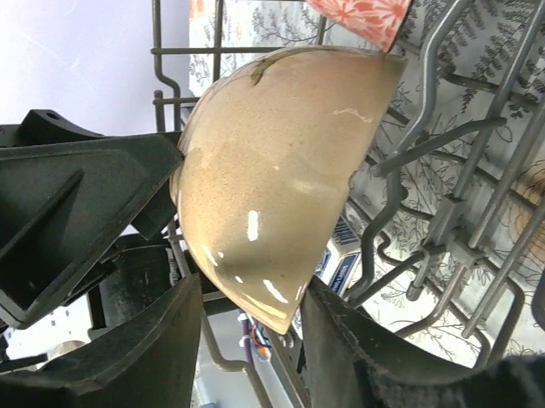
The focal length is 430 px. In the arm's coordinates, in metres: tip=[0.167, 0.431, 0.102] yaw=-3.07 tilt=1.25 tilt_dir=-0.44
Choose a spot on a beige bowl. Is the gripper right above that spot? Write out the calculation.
Beige bowl: pixel (285, 119)
Going straight down, the gripper lands at: (457, 242)
Offset right in the image: about 0.006 m (as if seen from straight overhead; perspective puts the point's pixel left of the landing spot)
Offset up in the image: about 0.056 m
Image right, in the arm's axes = (cos(yaw), sin(yaw)) = (cos(-3.07), sin(-3.07)) = (-0.997, -0.072)
Image up, in the arm's axes = (-sin(yaw), cos(yaw)) = (0.072, -0.997)
Move = offset right * image right + offset up * image up = 0.006 * (-0.997, -0.072) + 0.056 * (0.072, -0.997) = (-0.002, -0.056) m
New position = tip + move = (0.167, 0.431) + (-0.002, -0.056) = (0.165, 0.375) m
Distance to move = sqrt((-0.002)^2 + (-0.056)^2) = 0.056 m
Lined up (within 0.02 m)? 0.056 >= 0.02, so no
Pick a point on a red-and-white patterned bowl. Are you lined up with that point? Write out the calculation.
Red-and-white patterned bowl: pixel (368, 7)
Going straight down, the gripper lands at: (457, 242)
Offset right in the image: about 0.027 m (as if seen from straight overhead; perspective puts the point's pixel left of the landing spot)
Offset up in the image: about 0.083 m
Image right, in the arm's axes = (cos(yaw), sin(yaw)) = (cos(-3.07), sin(-3.07)) = (-0.997, -0.072)
Image up, in the arm's axes = (-sin(yaw), cos(yaw)) = (0.072, -0.997)
Move = offset right * image right + offset up * image up = 0.027 * (-0.997, -0.072) + 0.083 * (0.072, -0.997) = (-0.021, -0.085) m
New position = tip + move = (0.167, 0.431) + (-0.021, -0.085) = (0.146, 0.346) m
Distance to move = sqrt((-0.021)^2 + (-0.085)^2) = 0.088 m
Lined up (within 0.02 m)? 0.088 >= 0.02, so no
